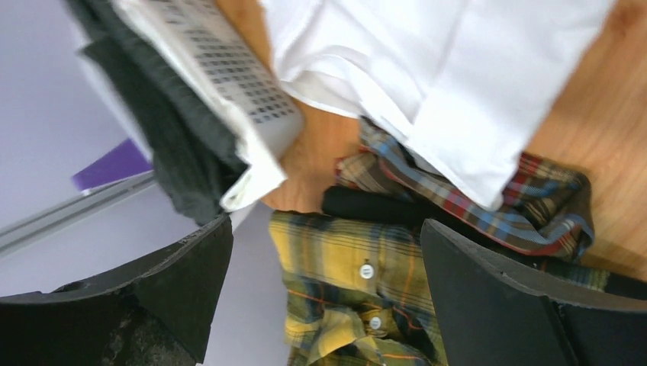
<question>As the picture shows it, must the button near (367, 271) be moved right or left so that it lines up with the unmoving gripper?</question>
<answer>left</answer>
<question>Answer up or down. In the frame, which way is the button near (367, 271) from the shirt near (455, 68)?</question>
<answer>down</answer>
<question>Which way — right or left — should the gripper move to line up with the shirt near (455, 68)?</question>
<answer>right</answer>
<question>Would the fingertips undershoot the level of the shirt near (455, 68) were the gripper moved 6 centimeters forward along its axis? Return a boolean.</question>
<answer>True</answer>
